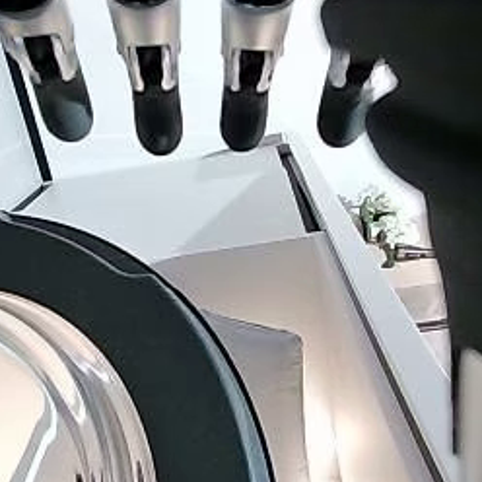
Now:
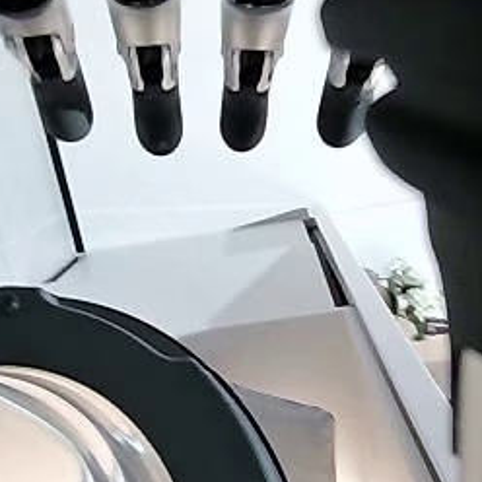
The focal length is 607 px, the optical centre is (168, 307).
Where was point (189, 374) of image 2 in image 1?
[145, 289]
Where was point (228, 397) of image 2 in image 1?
[186, 312]
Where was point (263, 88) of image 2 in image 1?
on the gripper
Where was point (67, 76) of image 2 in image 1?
on the gripper
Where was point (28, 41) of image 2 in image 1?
on the gripper
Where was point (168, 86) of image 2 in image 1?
on the gripper
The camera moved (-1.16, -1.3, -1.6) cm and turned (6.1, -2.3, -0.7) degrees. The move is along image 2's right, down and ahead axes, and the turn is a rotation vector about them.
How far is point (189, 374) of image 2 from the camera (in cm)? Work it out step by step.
In image 1: (145, 289)
Lens distortion: small
With the camera's turn undone = (145, 289) rotated by (-6.1, 2.3, 0.7) degrees = (169, 354)
Shift in x = 169 - 189 = -20 px
Pixels from centre = 169 - 168 = 1 px
Depth = (focal length * move right - pixels from centre * move ahead) / shift = (607 * (-1.16) - 1 * (-1.6)) / (-20) = (-704.12 - (-1.6)) / (-20) = -702.52 / (-20) = 35.1 cm
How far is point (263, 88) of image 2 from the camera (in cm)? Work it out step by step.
In image 1: it moves with the camera, so can't triangulate
Depth by eye ~ 18.1 cm
